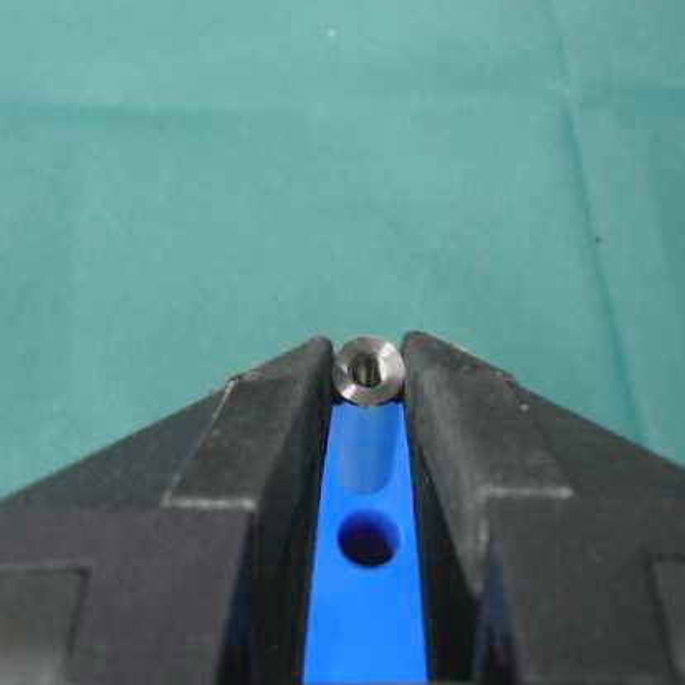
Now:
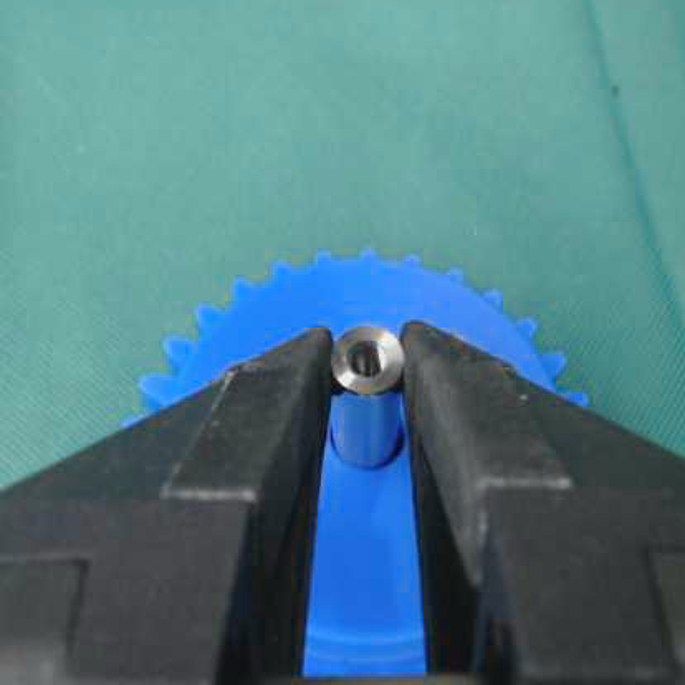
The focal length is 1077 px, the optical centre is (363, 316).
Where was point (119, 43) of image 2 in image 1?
[171, 180]
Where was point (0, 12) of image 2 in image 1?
[69, 146]
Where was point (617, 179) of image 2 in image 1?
[595, 319]
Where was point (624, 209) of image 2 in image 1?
[600, 346]
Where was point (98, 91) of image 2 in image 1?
[151, 222]
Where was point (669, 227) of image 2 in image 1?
[638, 364]
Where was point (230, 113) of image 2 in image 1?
[263, 246]
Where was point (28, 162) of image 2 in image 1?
[88, 282]
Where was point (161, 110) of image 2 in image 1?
[204, 240]
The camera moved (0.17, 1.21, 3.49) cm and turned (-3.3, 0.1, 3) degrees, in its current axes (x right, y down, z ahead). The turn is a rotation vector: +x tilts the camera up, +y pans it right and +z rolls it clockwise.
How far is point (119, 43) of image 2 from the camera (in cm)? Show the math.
Match in image 1: (171, 180)
Lens distortion: small
Without the rotation = (171, 180) rotated by (3.3, -0.1, -3) degrees = (159, 127)
Shift in y = 127 - 43 = 84 px
Pixels from centre = 127 - 316 = -189 px
Depth = (focal length × move down - pixels from centre × move ahead) / shift = (1077 × 1.21 - (-189) × 3.49) / 84 = (1303.17 - (-659.61)) / 84 = 1962.78 / 84 = 23.4 cm
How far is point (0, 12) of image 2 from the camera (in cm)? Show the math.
Match in image 1: (69, 146)
Lens distortion: small
Without the rotation = (69, 146) rotated by (3.3, -0.1, -3) degrees = (54, 98)
Shift in y = 98 - 12 = 86 px
Pixels from centre = 98 - 316 = -218 px
Depth = (focal length × move down - pixels from centre × move ahead) / shift = (1077 × 1.21 - (-218) × 3.49) / 86 = (1303.17 - (-760.82)) / 86 = 2063.99 / 86 = 24.0 cm
